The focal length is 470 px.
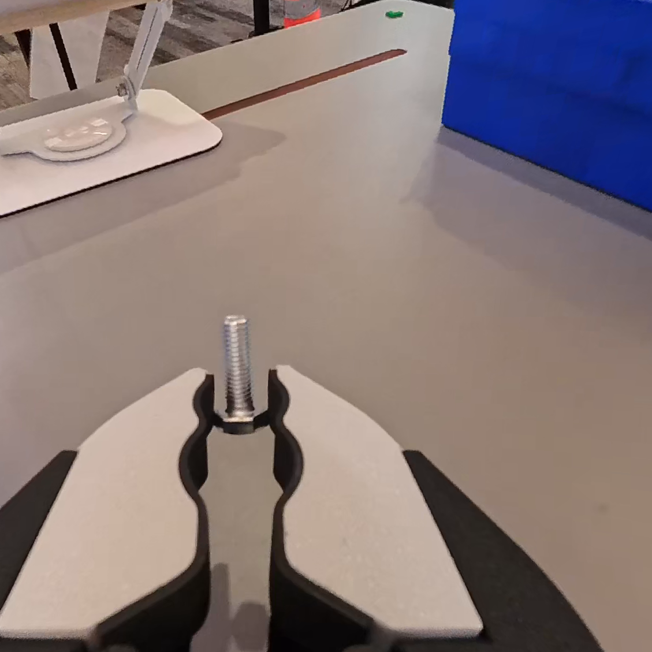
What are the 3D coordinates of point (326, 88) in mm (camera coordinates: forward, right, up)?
(531, -9, 233)

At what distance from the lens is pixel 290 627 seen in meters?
0.068

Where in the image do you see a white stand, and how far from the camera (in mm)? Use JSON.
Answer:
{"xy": [81, 146], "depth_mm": 401}

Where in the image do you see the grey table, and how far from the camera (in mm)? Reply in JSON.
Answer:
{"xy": [472, 392], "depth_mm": 240}

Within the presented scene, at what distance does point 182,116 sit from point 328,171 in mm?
172

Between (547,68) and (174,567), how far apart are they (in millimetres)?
406

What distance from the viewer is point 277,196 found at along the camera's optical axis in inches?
14.62

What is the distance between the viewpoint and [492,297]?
29.5 centimetres

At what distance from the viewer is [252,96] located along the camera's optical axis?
51.2 cm

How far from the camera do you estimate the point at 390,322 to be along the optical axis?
0.898 ft

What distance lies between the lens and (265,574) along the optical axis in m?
0.163

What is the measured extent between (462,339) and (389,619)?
21.8 cm

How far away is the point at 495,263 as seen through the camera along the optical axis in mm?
319

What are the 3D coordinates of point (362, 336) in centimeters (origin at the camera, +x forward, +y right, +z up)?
(26.4, 1.6, -0.9)

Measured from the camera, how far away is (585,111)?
0.370 meters

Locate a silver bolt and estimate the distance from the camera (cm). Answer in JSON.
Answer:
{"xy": [236, 369], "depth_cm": 11.8}

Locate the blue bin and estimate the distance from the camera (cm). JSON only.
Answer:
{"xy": [615, 93], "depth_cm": 35.2}
